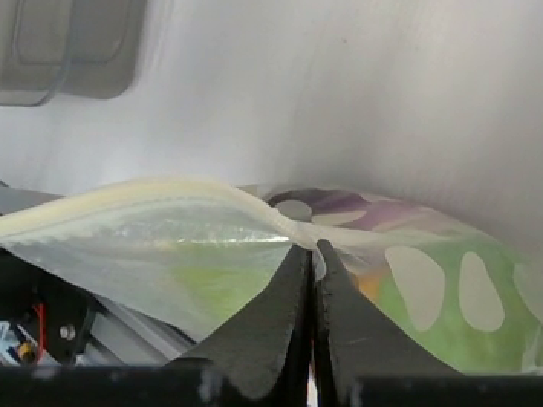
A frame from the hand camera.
### What's the range from the camera to the surface at <277, 98>, in cm? Leave out the unit.
44.1

### Depth of the surface at <101, 48> from the viewer, in cm? Leave out the unit.
52.6

### How far off is the surface at <299, 136> from whoever took this picture, in cm? Leave out the unit.
42.6

